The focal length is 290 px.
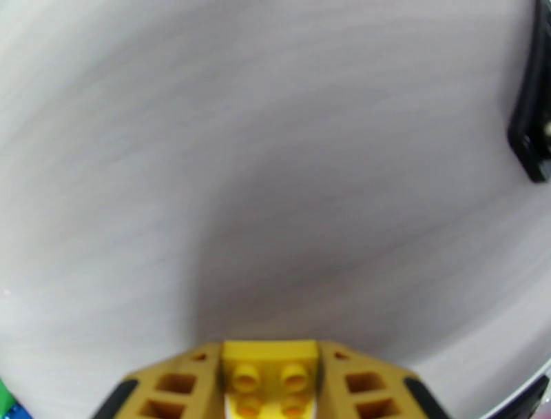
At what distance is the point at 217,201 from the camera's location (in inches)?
3.25

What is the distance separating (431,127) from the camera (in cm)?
7.7

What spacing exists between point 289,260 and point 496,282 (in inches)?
3.42

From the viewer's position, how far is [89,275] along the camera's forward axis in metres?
0.088

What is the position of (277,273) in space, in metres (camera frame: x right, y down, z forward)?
(0.001, 0.019, 0.086)

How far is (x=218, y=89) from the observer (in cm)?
7.7

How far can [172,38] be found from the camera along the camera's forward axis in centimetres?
7.4

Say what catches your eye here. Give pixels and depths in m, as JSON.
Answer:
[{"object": "yellow brick", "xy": [269, 379], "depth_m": 0.076}]

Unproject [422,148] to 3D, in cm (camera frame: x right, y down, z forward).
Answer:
(4.6, -1.9, 7.9)

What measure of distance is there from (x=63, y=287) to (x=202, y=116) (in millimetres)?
88

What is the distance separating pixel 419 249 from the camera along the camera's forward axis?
3.30 inches

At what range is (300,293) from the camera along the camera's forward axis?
8.7cm

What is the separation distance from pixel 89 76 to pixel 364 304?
0.402 ft

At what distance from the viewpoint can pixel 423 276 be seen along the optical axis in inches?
3.37

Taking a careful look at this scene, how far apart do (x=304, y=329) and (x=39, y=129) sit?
0.125m
